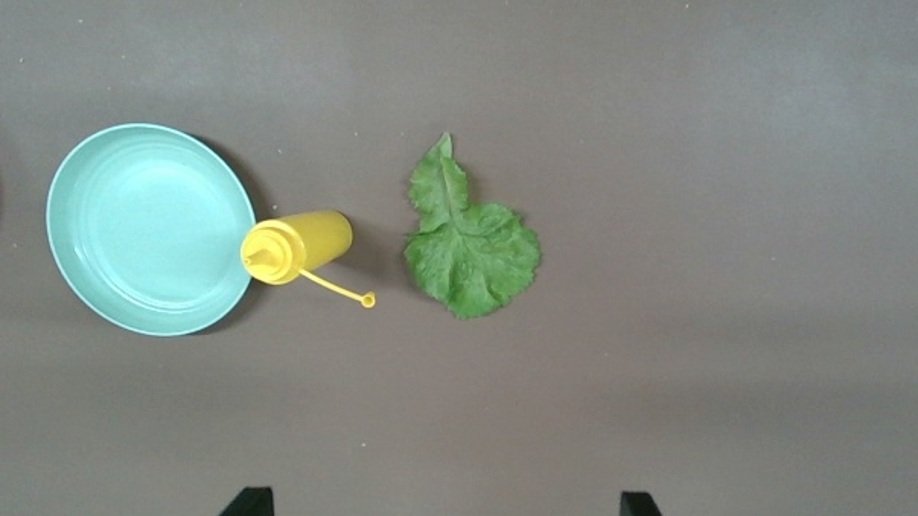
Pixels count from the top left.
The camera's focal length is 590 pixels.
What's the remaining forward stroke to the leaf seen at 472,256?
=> 402 mm
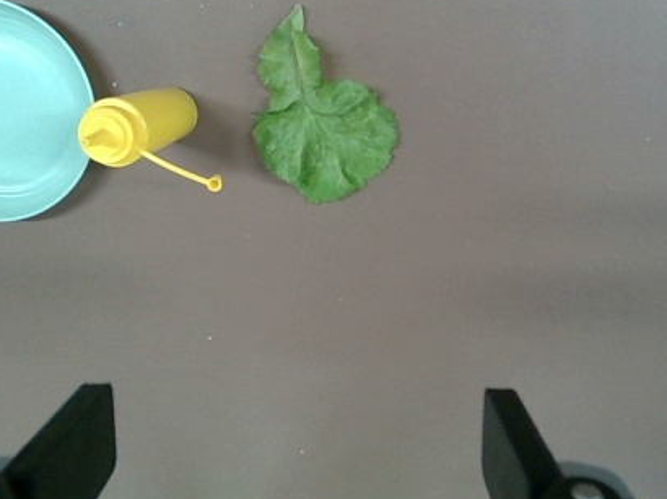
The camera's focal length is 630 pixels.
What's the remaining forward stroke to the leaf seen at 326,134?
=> 402 mm
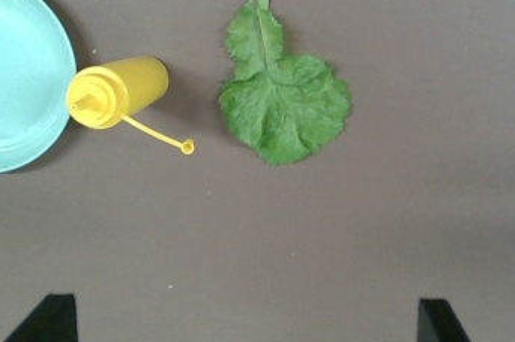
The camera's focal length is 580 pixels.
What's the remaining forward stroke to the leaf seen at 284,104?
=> 407 mm
